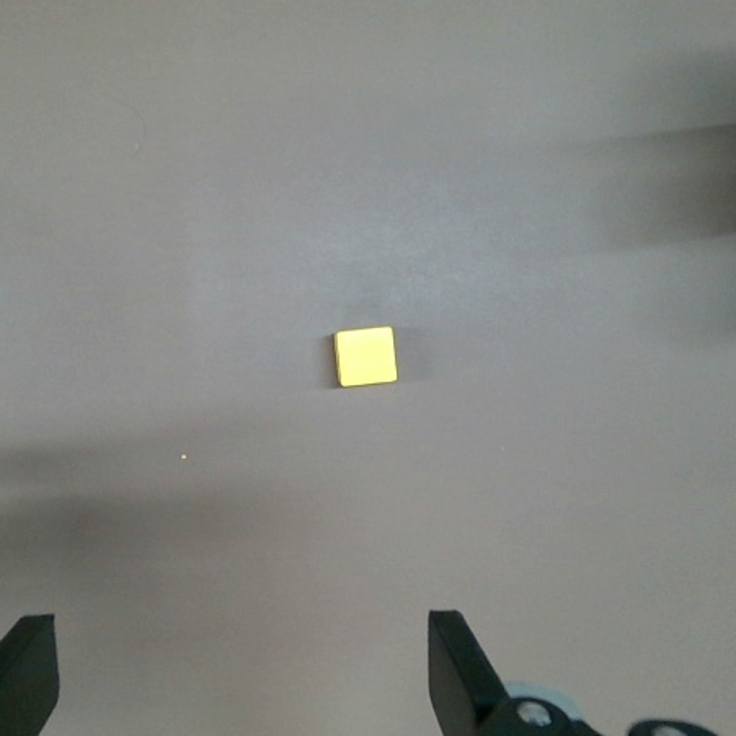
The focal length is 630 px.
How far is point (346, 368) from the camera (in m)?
0.576
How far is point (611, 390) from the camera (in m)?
0.604
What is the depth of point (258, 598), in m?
0.633
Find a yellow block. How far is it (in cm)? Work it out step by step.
Position in the image: (366, 354)
Endpoints: (336, 359), (394, 353)
Span in pixels = √((394 − 336)² + (359 − 353)²) = 58 px
True span ≈ 5.3 cm
Distance from the camera = focal length × true span ÷ span in pixels = 630 × 5.3 ÷ 58 = 57.6 cm
